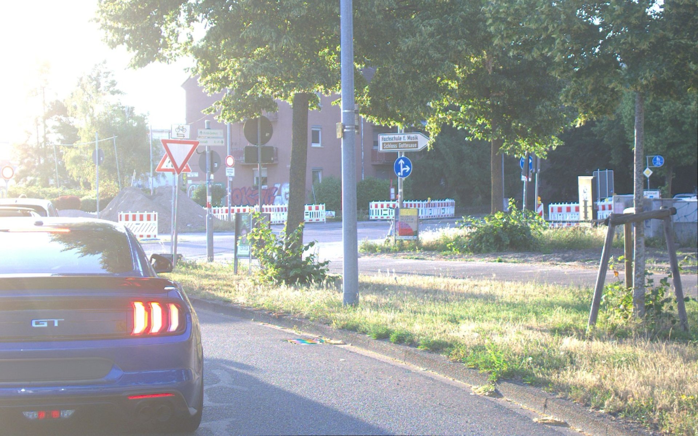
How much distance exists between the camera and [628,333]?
11891 mm

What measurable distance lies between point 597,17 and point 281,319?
539 centimetres

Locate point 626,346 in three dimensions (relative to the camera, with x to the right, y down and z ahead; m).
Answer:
(2.51, 1.18, 11.20)

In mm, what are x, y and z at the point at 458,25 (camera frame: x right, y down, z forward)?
(1649, -2762, 18428)

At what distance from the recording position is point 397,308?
15147 mm

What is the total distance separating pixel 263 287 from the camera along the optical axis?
19.8 metres

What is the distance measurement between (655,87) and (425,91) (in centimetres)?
716

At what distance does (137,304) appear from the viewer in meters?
6.80

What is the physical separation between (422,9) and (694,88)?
33.5ft

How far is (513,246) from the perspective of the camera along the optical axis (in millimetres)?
31021

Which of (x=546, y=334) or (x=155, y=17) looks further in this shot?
(x=155, y=17)

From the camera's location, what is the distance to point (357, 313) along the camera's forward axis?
47.8ft

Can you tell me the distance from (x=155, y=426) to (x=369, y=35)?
12.4 meters

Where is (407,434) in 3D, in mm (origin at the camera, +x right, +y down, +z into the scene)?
(386, 1402, 7940)

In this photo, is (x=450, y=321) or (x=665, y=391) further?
(x=450, y=321)

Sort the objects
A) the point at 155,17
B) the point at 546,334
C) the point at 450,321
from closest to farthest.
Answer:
the point at 546,334, the point at 450,321, the point at 155,17

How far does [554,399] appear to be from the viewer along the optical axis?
8714 mm

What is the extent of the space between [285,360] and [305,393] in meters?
2.12

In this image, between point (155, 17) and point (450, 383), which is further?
point (155, 17)

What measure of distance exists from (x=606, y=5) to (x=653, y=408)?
5.24 m

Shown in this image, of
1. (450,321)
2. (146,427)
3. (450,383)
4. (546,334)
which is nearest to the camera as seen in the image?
(146,427)

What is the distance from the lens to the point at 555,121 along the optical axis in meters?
31.6

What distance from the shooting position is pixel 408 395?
9443 millimetres
